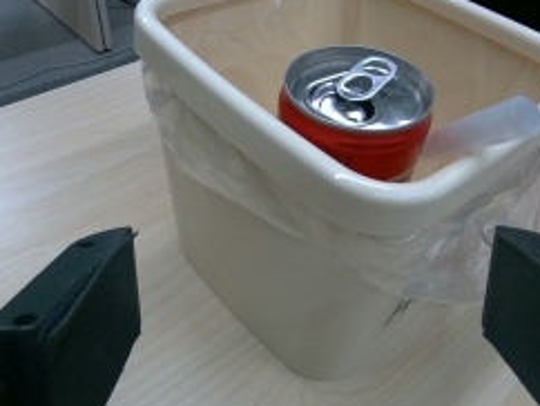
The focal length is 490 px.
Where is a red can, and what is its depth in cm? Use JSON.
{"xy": [358, 94], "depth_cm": 17.1}
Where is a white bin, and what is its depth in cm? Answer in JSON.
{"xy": [320, 246], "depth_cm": 17.5}
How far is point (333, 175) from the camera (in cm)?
14.7
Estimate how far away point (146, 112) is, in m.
0.402
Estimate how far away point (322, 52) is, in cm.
18.6
